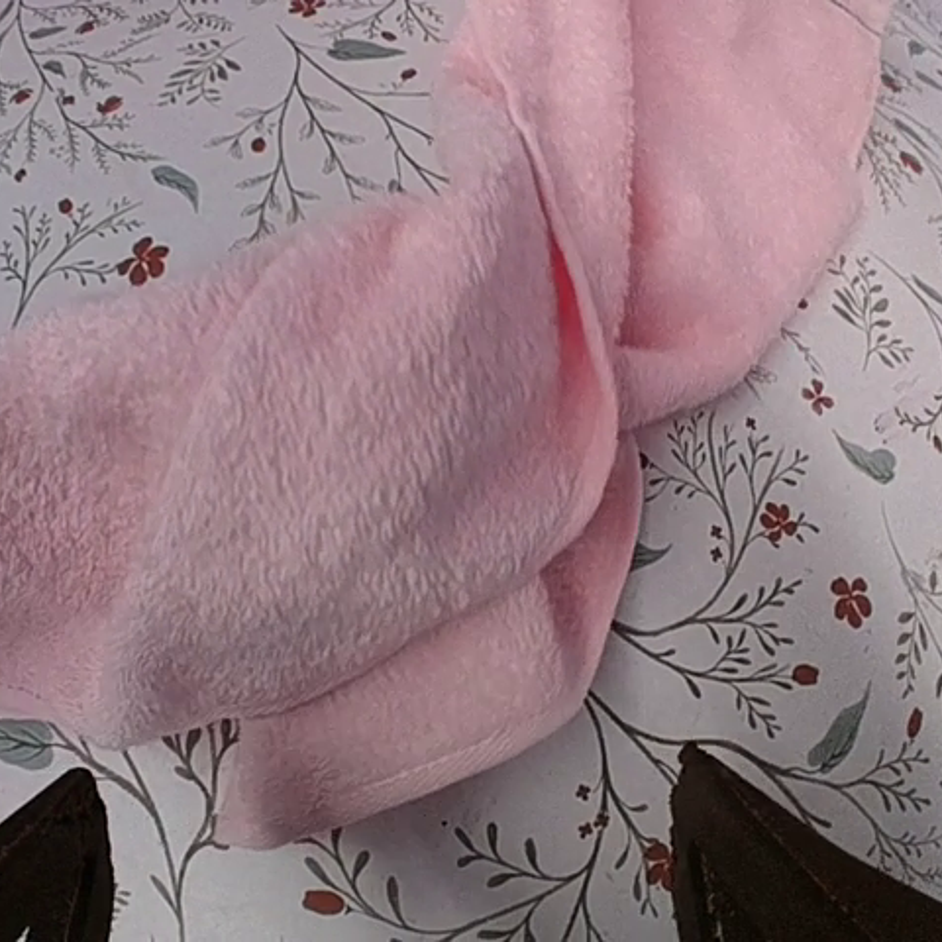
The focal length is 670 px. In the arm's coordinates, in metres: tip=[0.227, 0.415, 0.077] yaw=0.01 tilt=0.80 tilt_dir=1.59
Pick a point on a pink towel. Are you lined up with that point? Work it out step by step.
Pink towel: pixel (311, 489)
Spot straight below the gripper: (395, 778)
Error right in the picture: about -0.012 m
Error up in the picture: about 0.053 m
Picture right, in the arm's axes = (cos(yaw), sin(yaw)) = (cos(0.01), sin(0.01)) = (1.000, 0.010)
Picture up, in the arm's axes = (-sin(yaw), cos(yaw)) = (-0.010, 1.000)
Move = error right * picture right + error up * picture up = -0.012 * (1.000, 0.010) + 0.053 * (-0.010, 1.000) = (-0.013, 0.053) m
Target = tip + move = (0.227, 0.415) + (-0.013, 0.053) = (0.214, 0.468) m
Length of the move = sqrt((-0.013)^2 + 0.053^2) = 0.055 m
Lined up (within 0.02 m)? 0.055 >= 0.02, so no
